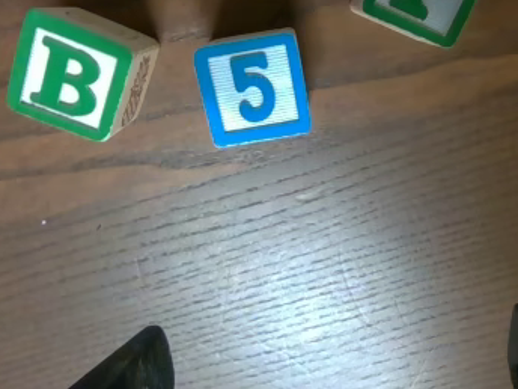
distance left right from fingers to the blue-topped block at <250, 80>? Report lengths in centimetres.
left: 2.2 centimetres
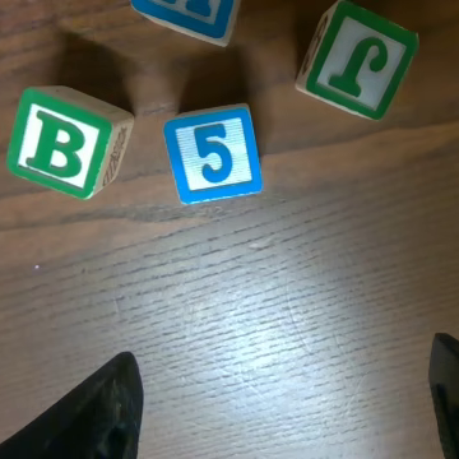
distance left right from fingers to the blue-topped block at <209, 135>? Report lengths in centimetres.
left: 2.2 centimetres
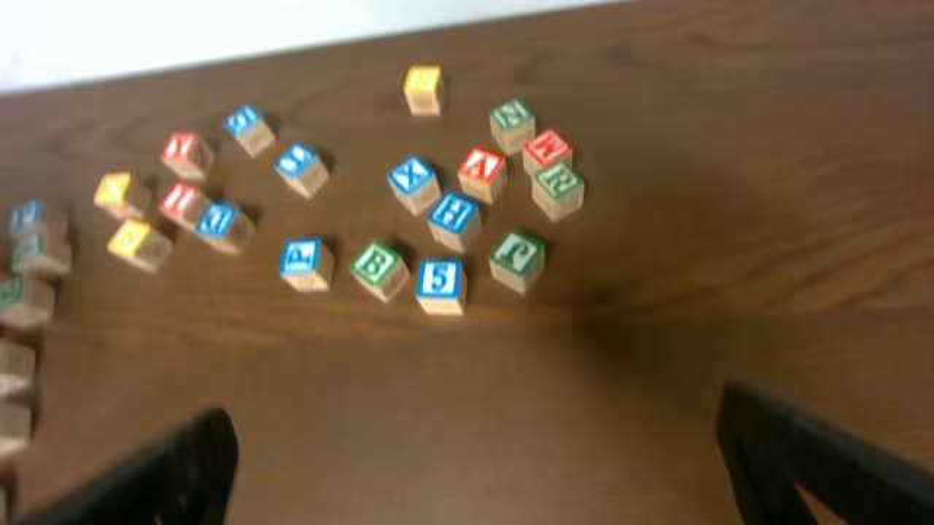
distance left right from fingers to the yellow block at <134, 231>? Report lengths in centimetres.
left: 28.6 centimetres
